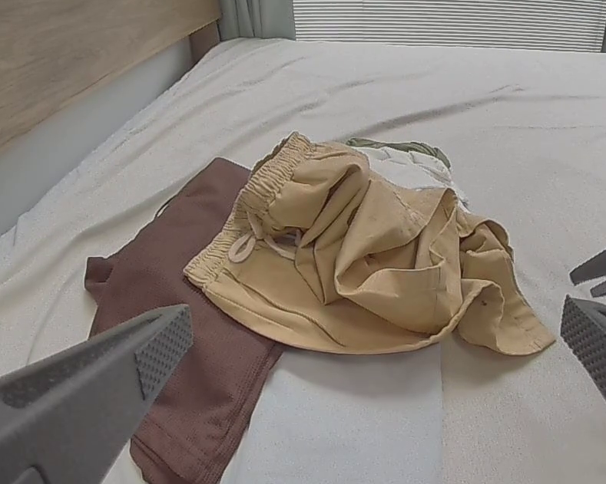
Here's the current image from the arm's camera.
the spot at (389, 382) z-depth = 0.357 meters
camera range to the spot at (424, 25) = 1.276 meters
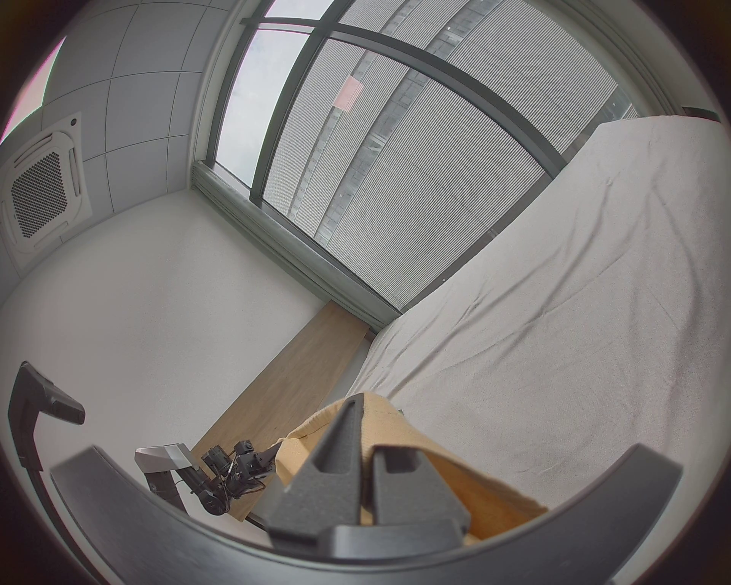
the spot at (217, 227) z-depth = 1.511 meters
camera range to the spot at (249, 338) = 1.140 meters
